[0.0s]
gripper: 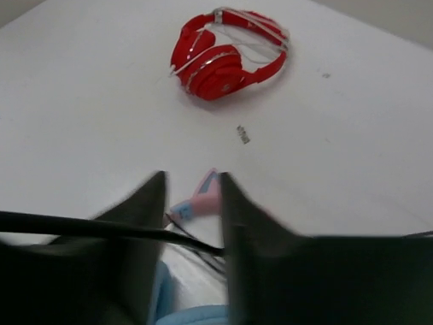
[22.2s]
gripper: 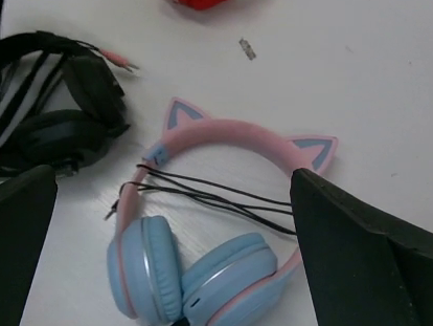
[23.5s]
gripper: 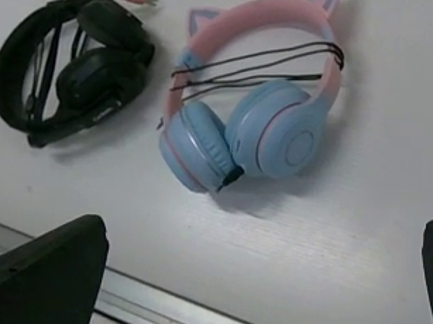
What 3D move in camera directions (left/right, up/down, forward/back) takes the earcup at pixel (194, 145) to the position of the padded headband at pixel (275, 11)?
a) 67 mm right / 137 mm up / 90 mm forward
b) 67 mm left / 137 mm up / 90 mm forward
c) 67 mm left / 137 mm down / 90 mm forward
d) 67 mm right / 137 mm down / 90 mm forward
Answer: a
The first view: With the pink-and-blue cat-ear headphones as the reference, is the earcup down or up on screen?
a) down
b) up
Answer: b
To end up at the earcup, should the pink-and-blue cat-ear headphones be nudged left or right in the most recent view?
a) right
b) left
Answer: b
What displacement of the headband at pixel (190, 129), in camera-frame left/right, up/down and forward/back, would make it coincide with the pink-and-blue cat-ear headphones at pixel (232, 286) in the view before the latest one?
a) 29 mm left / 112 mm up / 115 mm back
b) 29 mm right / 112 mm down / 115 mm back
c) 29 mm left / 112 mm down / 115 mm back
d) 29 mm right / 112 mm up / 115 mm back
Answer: b
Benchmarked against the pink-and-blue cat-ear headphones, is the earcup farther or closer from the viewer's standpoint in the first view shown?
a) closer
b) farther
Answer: b
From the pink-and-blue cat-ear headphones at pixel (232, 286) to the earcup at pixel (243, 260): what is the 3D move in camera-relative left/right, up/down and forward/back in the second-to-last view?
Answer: 10 mm right / 16 mm up / 10 mm forward
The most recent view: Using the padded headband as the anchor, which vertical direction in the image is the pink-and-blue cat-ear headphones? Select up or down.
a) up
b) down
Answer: b
